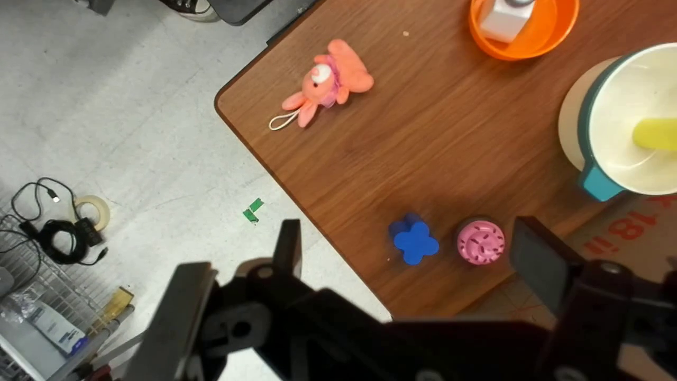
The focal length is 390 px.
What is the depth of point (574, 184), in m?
0.39
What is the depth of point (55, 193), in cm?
114.5
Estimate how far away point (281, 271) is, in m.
0.12
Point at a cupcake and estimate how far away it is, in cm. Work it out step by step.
Pixel: (481, 243)
Edge pixels: (481, 219), (481, 265)
Size in the image = 265 - 219 = 46 px
Actual size: about 4.2 cm
Depth = focal length * actual size / size in the image = 390 * 4.2 / 46 = 35.6 cm
